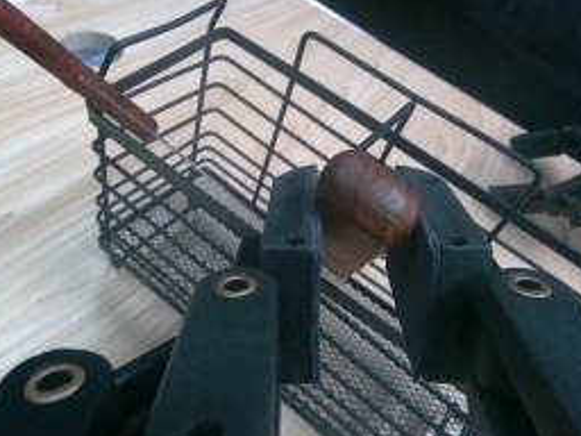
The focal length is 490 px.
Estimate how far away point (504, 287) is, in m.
0.072
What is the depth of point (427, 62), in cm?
136.8
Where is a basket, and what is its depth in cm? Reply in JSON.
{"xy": [209, 164], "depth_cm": 34.3}
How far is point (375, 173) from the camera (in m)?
0.089
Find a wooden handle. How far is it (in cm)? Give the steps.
Location: (371, 205)
Endpoints: (330, 162), (384, 248)
Span in the image = √((384 - 330)² + (248 - 162)²) = 102 px
Actual span ≈ 1.9 cm
Depth = focal length · actual span / span in the image = 490 · 1.9 / 102 = 9.1 cm
